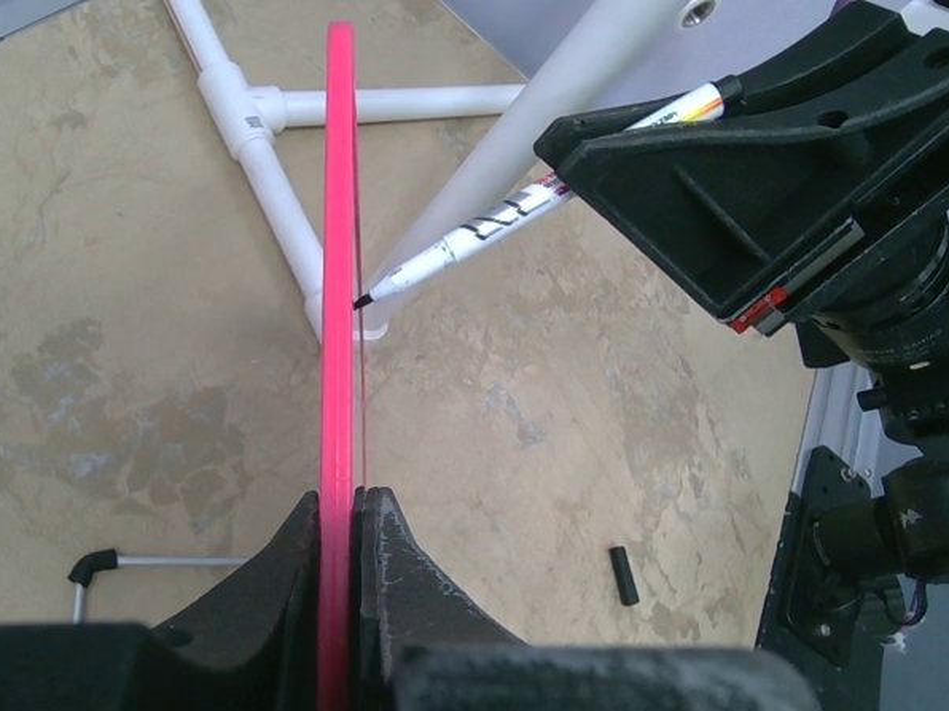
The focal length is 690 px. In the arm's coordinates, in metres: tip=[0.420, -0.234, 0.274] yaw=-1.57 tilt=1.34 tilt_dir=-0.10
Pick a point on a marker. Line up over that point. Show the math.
Marker: pixel (695, 107)
Going straight down, the gripper lands at: (186, 639)
Gap right in the image: about 0.093 m
Gap up in the image: about 0.122 m
Image right, in the arm's axes = (cos(yaw), sin(yaw)) = (cos(-1.57), sin(-1.57)) = (0.001, -1.000)
Image up, in the arm's axes = (-sin(yaw), cos(yaw)) = (1.000, 0.001)
Move = gap right * image right + gap up * image up = 0.093 * (0.001, -1.000) + 0.122 * (1.000, 0.001) = (0.122, -0.093) m
Goal = tip + move = (0.420, -0.234) + (0.122, -0.093) = (0.542, -0.327) m
Distance to move = sqrt(0.122^2 + (-0.093)^2) = 0.153 m
Lined up before the move (within 0.02 m)? 0.153 >= 0.02, so no
